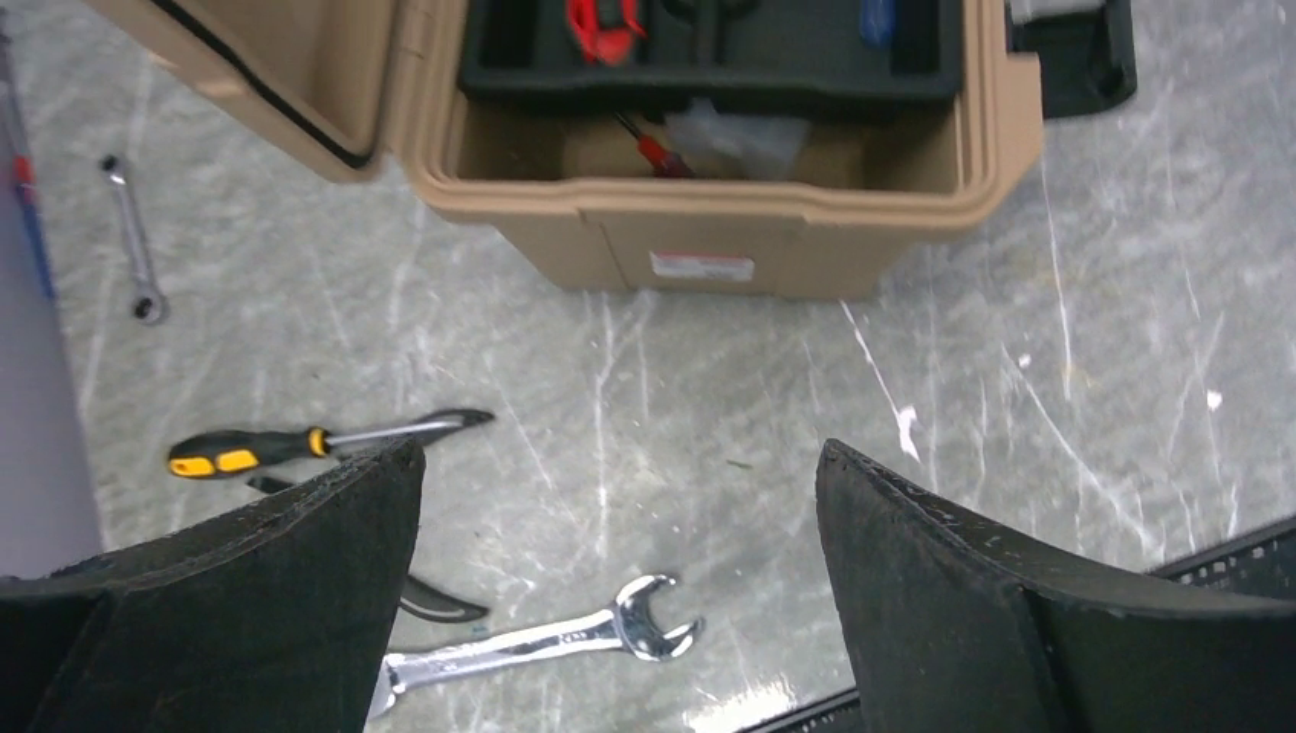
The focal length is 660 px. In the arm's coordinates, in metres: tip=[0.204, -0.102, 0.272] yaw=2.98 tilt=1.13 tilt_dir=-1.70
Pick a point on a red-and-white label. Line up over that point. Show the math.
Red-and-white label: pixel (677, 266)
Spot straight below the gripper: (667, 499)
Offset right in the image ≈ 0.007 m
Offset up in the image ≈ 0.123 m
Image right, in the arm's axes = (cos(yaw), sin(yaw)) = (cos(2.98), sin(2.98)) = (-0.987, 0.161)
Image up, in the arm's axes = (-sin(yaw), cos(yaw)) = (-0.161, -0.987)
Move = offset right × image right + offset up × image up = 0.007 × (-0.987, 0.161) + 0.123 × (-0.161, -0.987) = (-0.027, -0.120) m
New position = tip + move = (0.204, -0.102) + (-0.027, -0.120) = (0.177, -0.222) m
Distance to move = √((-0.027)² + (-0.120)²) = 0.123 m
Lined up already (within 0.02 m)? 0.123 ≥ 0.02, so no
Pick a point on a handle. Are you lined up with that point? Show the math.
Handle: pixel (222, 454)
Spot straight below the gripper: (667, 499)
Offset right in the image ≈ -0.274 m
Offset up in the image ≈ 0.023 m
Image right, in the arm's axes = (cos(yaw), sin(yaw)) = (cos(2.98), sin(2.98)) = (-0.987, 0.161)
Image up, in the arm's axes = (-sin(yaw), cos(yaw)) = (-0.161, -0.987)
Move = offset right × image right + offset up × image up = -0.274 × (-0.987, 0.161) + 0.023 × (-0.161, -0.987) = (0.267, -0.067) m
New position = tip + move = (0.204, -0.102) + (0.267, -0.067) = (0.471, -0.169) m
Distance to move = √(0.267² + (-0.067)²) = 0.275 m
Lined up (within 0.02 m)? 0.275 ≥ 0.02, so no
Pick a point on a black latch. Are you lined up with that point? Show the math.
Black latch: pixel (1082, 41)
Spot straight below the gripper: (667, 499)
Offset right in the image ≈ 0.188 m
Offset up in the image ≈ 0.193 m
Image right, in the arm's axes = (cos(yaw), sin(yaw)) = (cos(2.98), sin(2.98)) = (-0.987, 0.161)
Image up, in the arm's axes = (-sin(yaw), cos(yaw)) = (-0.161, -0.987)
Move = offset right × image right + offset up × image up = 0.188 × (-0.987, 0.161) + 0.193 × (-0.161, -0.987) = (-0.217, -0.160) m
New position = tip + move = (0.204, -0.102) + (-0.217, -0.160) = (-0.013, -0.262) m
Distance to move = √((-0.217)² + (-0.160)²) = 0.270 m
Lined up (within 0.02 m)? 0.270 ≥ 0.02, so no
